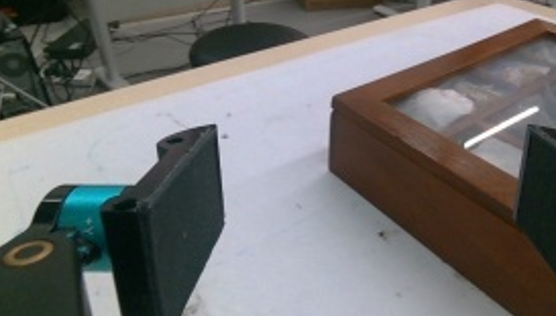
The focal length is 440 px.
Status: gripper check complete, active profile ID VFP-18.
[request] Depth-wise, the point at <544, 74> or the point at <37, 31>: which comes first?
[reply] The point at <544, 74>.
[request] From where the camera is, is the point at <396, 115> the more distant one compared to the point at <261, 66>? (Y/N)
[reply] N.
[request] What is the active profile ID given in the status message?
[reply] VFP-18
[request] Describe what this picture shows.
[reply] A brown box with a clear window in its lid sits on a white tabletop, with dark gripper fingers in the foreground and a round black seat and cables in the background.
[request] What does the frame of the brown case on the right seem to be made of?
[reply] It seems to be made of wood.
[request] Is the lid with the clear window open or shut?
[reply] The lid is shut.
[request] the point at <227, 233> or the box at <465, 241> nearer to camera
[reply] The box at <465, 241>.
